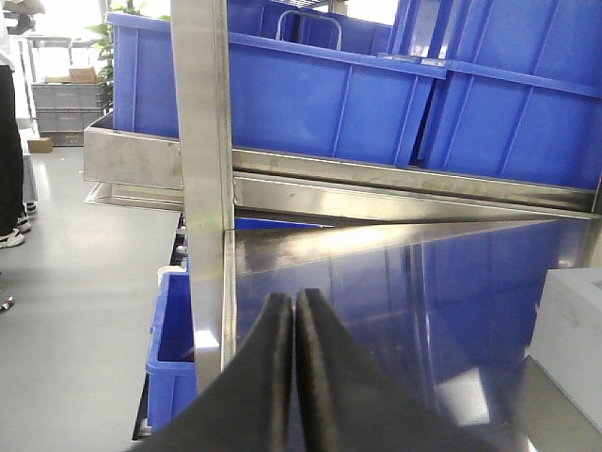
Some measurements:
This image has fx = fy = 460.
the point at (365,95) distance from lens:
68 cm
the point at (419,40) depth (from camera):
84 cm
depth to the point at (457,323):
42 cm
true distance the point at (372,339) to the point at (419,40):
63 cm
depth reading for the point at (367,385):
8 cm
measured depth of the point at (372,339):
39 cm
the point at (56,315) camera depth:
174 cm
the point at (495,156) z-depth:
75 cm
